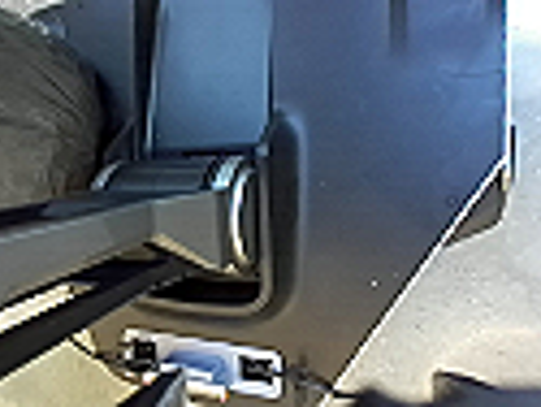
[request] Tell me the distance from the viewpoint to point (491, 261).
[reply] That's 62.9 cm.
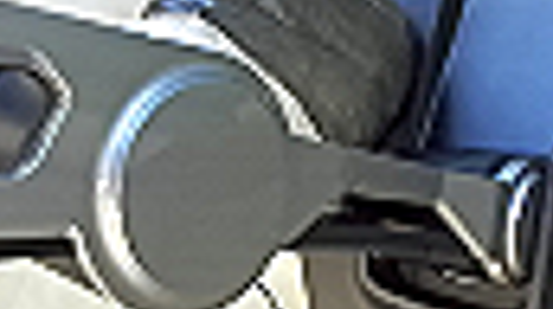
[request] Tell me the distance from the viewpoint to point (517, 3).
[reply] That's 62.0 cm.
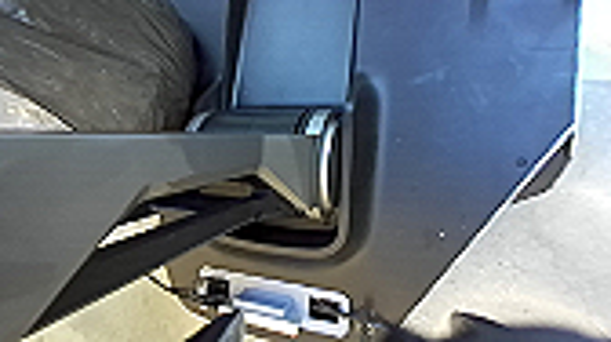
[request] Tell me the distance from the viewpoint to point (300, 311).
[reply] That's 41.6 cm.
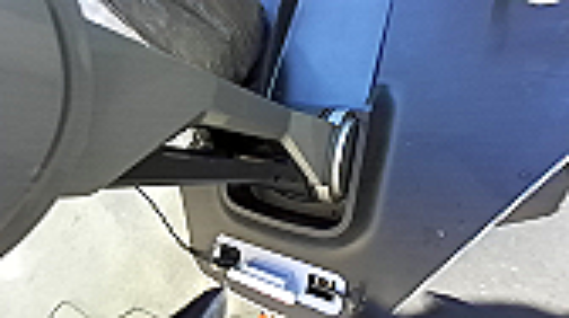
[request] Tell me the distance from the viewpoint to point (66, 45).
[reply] That's 11.2 cm.
